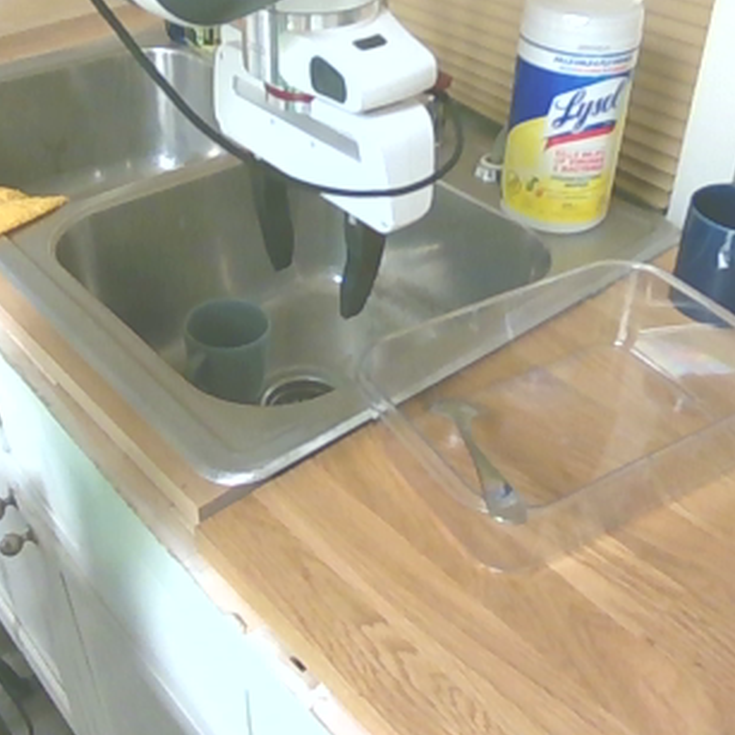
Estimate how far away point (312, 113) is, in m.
0.601
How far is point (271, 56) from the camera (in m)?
0.566
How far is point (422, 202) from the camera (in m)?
0.580
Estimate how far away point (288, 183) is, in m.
0.694
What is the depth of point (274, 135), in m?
0.642
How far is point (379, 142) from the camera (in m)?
0.545
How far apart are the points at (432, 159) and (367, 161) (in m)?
0.039
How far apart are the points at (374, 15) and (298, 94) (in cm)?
6.7
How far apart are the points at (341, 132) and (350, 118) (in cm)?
3.3
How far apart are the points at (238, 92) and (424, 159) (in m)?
0.166
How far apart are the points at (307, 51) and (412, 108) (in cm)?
7.0
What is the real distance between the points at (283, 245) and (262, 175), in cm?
5.8
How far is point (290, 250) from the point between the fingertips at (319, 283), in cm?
4.1
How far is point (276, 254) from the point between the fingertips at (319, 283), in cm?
4.3
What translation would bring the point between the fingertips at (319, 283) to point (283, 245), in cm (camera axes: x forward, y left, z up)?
1.5, 2.8, 3.0
